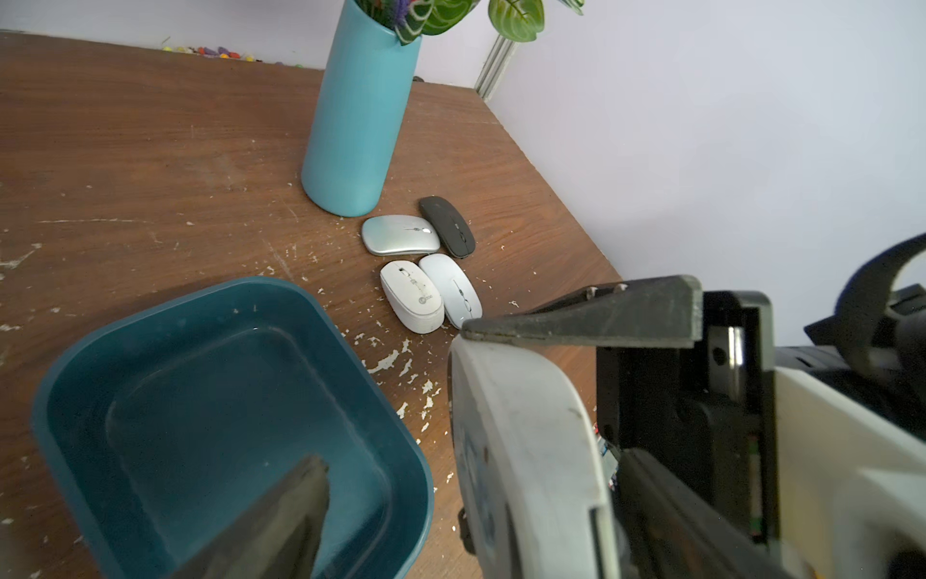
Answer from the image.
Does the left side of the frame lie nearer to the storage box at (225, 425) than the right side does?
yes
Gust hitting the storage box at (225, 425) on its centre-facing side: would it move right or left in the photo?
left
If the camera were focused on the black mouse at (447, 225), would switching to the vase at (358, 114) mean focusing farther away?
no
